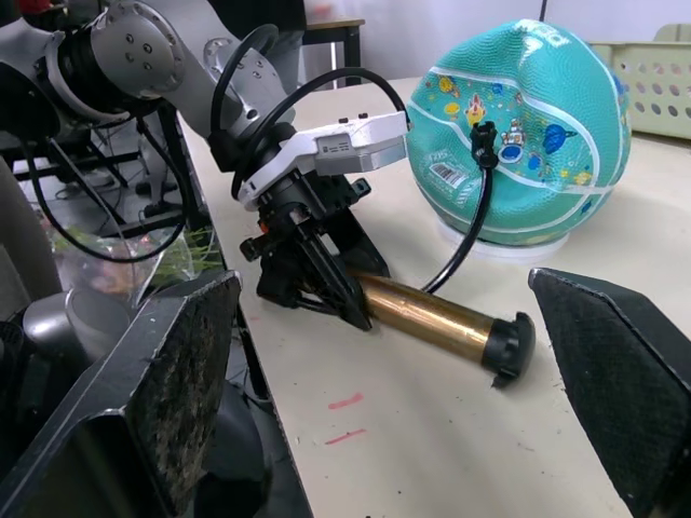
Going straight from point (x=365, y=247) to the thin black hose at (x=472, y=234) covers 0.077 meters.
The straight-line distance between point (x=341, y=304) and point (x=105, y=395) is 0.218 meters.
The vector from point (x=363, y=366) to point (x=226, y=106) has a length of 0.181 meters.
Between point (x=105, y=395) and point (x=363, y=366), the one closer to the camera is point (x=105, y=395).
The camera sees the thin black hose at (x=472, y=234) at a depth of 0.291 meters.
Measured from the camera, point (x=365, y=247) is 0.315 meters away.
